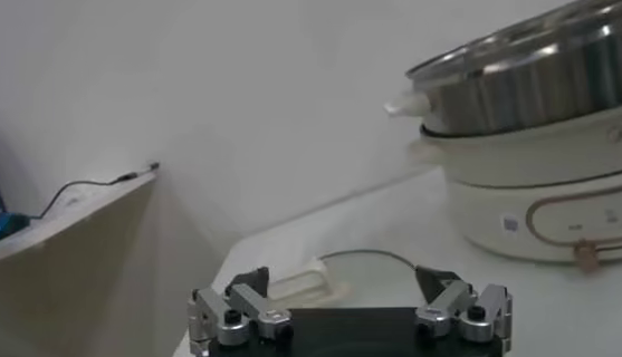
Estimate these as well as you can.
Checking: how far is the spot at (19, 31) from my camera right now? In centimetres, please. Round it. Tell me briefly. The spot at (19, 31) is at a depth of 74 centimetres.
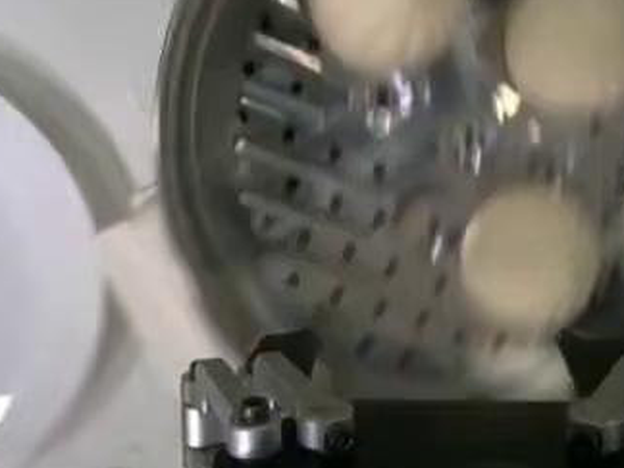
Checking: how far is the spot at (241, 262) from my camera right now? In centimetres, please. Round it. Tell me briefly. The spot at (241, 262) is at a depth of 32 centimetres.
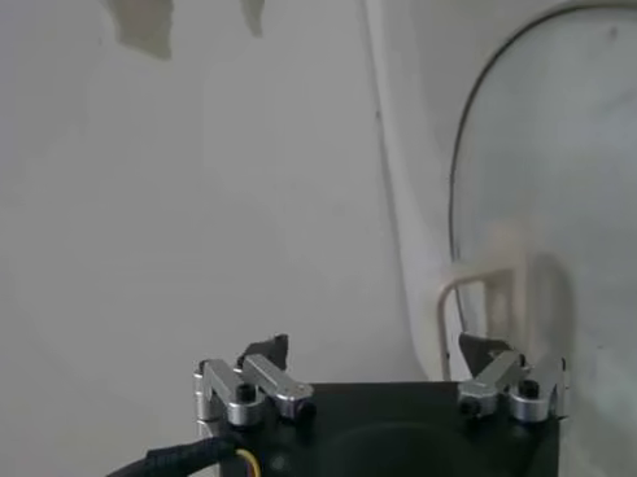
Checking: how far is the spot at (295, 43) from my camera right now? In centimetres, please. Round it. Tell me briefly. The spot at (295, 43) is at a depth of 53 centimetres.
